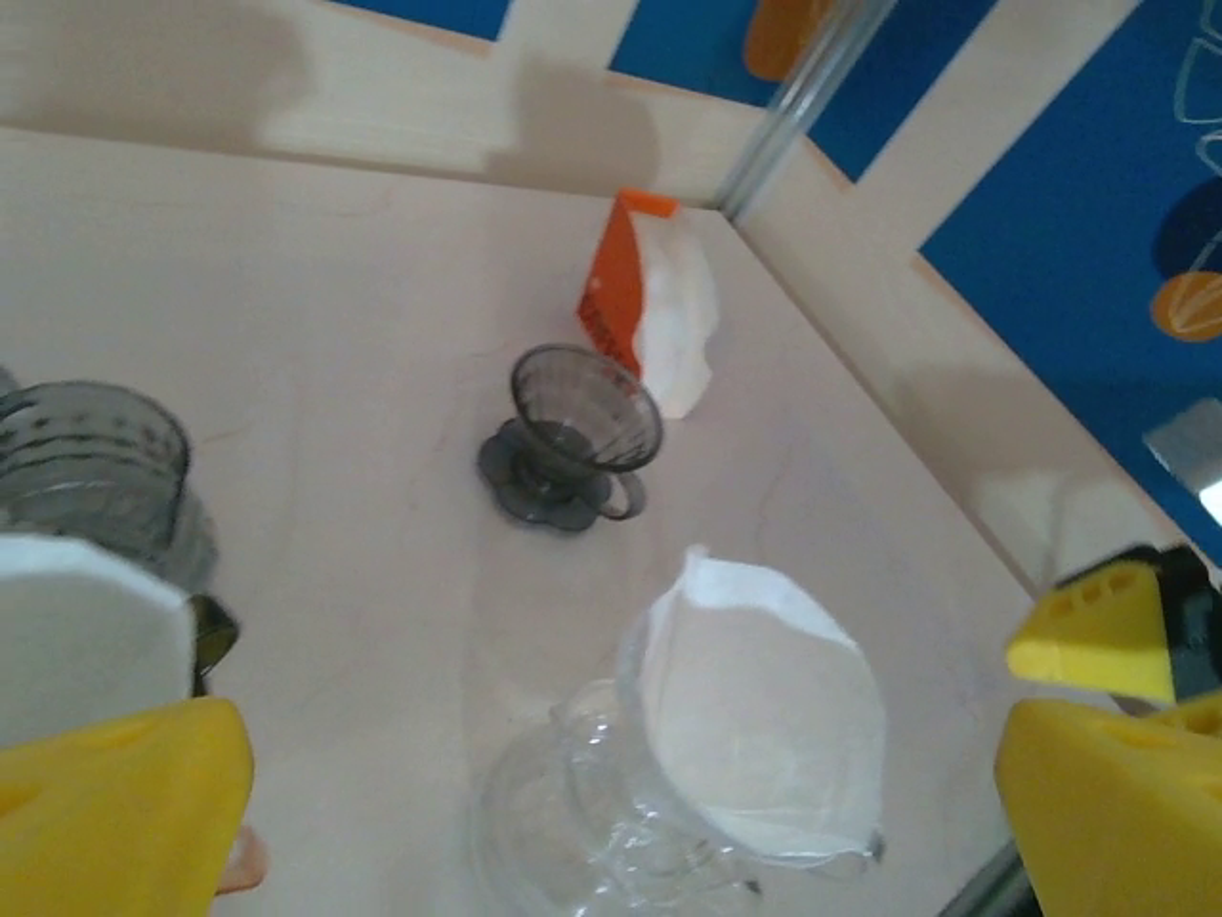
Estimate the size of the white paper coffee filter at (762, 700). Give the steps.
Physical size ≈ 10.1 cm
Opposite edges: (752, 851), (771, 570)
Apparent size = √((771 − 752)² + (851 − 570)²) = 282 px
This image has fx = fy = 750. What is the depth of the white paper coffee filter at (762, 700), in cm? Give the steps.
Distance from the camera = focal length × physical size / apparent size = 750 × 10.1 / 282 = 26.9 cm
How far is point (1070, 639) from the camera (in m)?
0.288
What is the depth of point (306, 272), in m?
0.548
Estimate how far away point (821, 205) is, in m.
0.895
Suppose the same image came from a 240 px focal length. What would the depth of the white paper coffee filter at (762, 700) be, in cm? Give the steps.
Distance from the camera = focal length × physical size / apparent size = 240 × 10.1 / 282 = 8.6 cm
